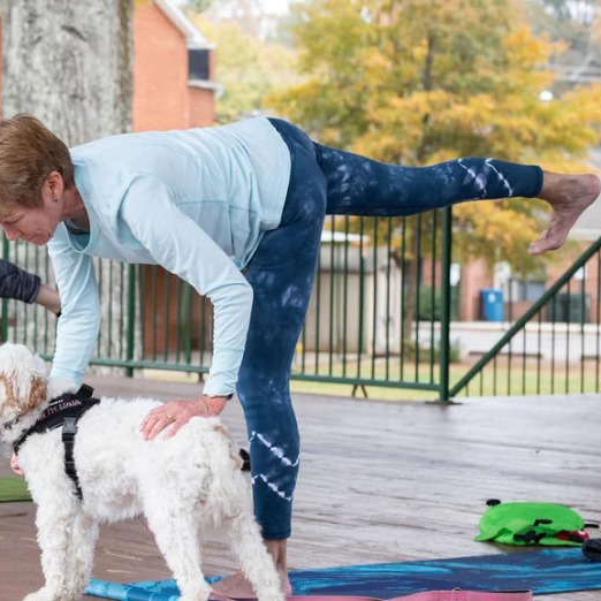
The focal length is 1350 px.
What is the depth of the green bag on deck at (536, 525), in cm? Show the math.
Endpoints: (479, 519), (598, 527)
Real size ≈ 38.2 cm
Size in the image = √((598 − 479)² + (527 − 519)²) = 119 px
Distance from the camera = focal length × real size / size in the image = 1350 × 38.2 / 119 = 433.4 cm
